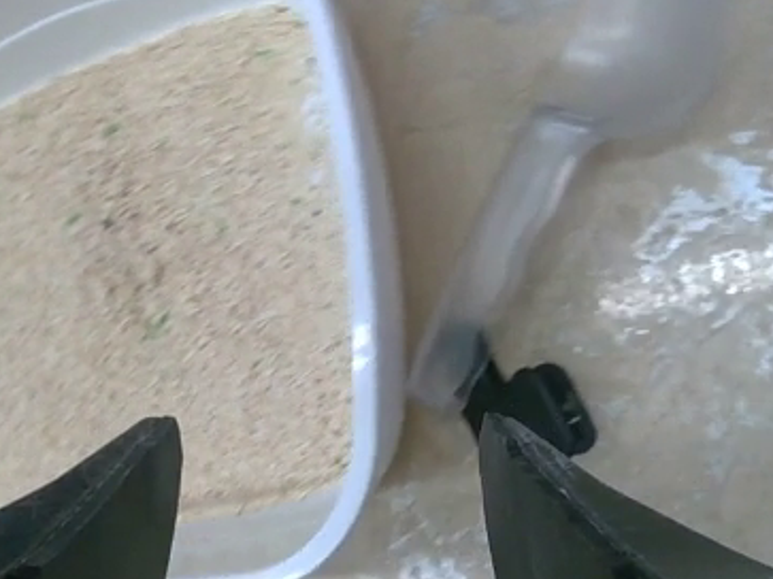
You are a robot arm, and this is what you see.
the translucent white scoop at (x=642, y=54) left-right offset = 101 mm to the right
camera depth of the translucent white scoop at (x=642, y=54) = 270 mm
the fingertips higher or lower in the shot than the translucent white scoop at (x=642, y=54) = lower
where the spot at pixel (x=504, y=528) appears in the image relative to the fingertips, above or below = below
